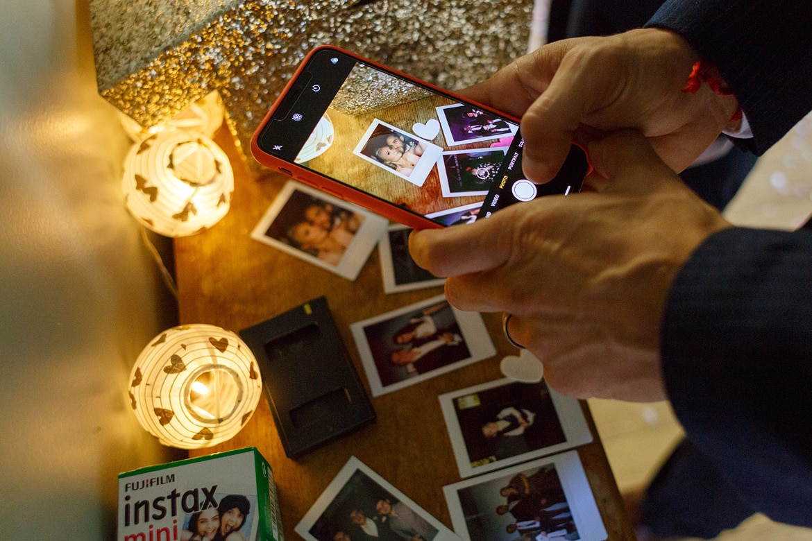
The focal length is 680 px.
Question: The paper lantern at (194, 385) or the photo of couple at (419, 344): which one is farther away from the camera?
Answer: photo of couple

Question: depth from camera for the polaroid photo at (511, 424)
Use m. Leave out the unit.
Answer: 0.364

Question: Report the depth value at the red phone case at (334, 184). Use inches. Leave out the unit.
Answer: 13.6

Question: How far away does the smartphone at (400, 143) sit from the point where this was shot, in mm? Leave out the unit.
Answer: 360

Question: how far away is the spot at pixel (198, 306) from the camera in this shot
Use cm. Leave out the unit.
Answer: 40.5

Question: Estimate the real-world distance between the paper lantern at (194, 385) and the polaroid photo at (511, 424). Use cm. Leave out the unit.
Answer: 16.4

